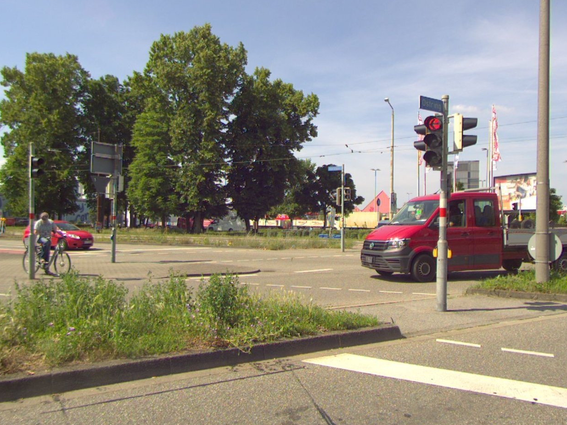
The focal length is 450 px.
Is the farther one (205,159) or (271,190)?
(271,190)

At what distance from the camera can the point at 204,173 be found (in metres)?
48.9

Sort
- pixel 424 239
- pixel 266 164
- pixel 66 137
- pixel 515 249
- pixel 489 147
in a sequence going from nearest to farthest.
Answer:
pixel 424 239 → pixel 515 249 → pixel 489 147 → pixel 266 164 → pixel 66 137

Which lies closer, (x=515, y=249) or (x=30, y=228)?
(x=30, y=228)

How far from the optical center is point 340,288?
396 inches

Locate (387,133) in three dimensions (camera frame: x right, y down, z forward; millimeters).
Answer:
(8528, -6269, 37715)

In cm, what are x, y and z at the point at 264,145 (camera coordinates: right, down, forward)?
(-212, -701, 4902)

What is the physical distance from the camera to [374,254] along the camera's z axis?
42.1 ft

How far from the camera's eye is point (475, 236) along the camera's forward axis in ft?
40.0

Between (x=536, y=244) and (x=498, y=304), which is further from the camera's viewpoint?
(x=536, y=244)

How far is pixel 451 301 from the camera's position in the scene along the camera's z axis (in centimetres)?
819

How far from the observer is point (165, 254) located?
62.6 ft

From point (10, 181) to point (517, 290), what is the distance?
2633 inches

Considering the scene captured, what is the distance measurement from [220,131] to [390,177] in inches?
745

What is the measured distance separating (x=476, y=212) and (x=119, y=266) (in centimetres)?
1069

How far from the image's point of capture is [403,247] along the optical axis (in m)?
11.8

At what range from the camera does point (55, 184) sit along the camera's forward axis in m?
61.0

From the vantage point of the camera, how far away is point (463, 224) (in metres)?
12.1

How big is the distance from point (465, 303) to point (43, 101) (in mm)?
57565

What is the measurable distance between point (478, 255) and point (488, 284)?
311 centimetres

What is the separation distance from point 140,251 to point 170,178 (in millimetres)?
30124

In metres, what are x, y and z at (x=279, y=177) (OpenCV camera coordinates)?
(-0.60, -4.18, 56.48)

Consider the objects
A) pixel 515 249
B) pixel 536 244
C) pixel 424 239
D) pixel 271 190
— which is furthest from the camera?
pixel 271 190
